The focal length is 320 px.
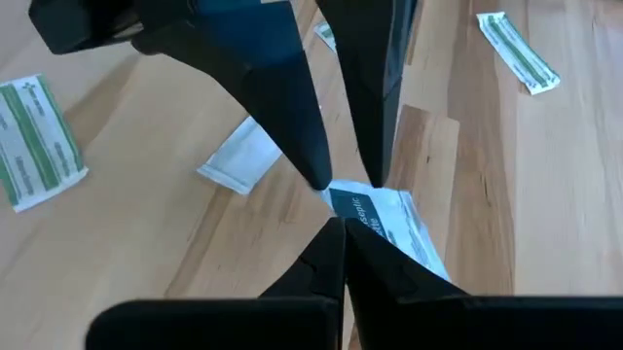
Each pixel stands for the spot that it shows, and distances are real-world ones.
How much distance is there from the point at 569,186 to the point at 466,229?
3.59 inches

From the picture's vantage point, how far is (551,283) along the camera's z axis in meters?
0.187

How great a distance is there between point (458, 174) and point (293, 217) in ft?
0.379

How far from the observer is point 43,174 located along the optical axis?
17.9 centimetres

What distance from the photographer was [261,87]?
0.104m

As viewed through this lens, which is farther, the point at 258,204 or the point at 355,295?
the point at 258,204

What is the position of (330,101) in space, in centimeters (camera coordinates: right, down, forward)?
(1.0, -5.3, 22.7)

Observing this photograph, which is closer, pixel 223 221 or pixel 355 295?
pixel 355 295

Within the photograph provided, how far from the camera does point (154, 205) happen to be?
180 millimetres

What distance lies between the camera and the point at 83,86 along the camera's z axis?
0.684ft

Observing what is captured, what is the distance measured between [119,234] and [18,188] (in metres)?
0.065

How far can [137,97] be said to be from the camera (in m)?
0.209

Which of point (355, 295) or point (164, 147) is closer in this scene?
point (355, 295)

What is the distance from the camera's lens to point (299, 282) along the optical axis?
0.206ft

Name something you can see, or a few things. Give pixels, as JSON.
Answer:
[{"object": "antiseptic wipe packet", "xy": [384, 223]}]

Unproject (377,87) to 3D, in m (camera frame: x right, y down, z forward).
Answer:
(0.017, -0.025, 0.091)

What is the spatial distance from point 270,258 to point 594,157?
247mm

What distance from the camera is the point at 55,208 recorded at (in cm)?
17.3
